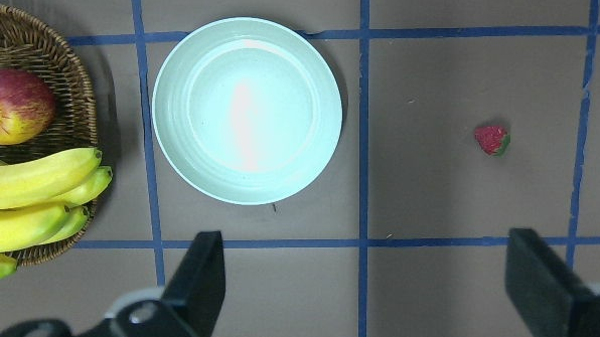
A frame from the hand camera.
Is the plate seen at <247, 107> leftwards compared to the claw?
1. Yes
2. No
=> 1
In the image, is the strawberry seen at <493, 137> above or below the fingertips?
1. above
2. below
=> 1
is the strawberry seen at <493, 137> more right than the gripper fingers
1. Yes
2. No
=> 1
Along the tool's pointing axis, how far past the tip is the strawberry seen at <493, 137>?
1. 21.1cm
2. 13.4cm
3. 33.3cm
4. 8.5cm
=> 3
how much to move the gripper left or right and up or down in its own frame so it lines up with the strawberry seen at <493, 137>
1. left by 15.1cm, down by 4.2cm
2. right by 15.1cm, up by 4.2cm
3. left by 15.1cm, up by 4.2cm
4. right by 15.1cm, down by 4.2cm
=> 4
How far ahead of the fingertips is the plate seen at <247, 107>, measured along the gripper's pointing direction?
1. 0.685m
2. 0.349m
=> 2
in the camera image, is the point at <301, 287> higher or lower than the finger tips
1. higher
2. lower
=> 2
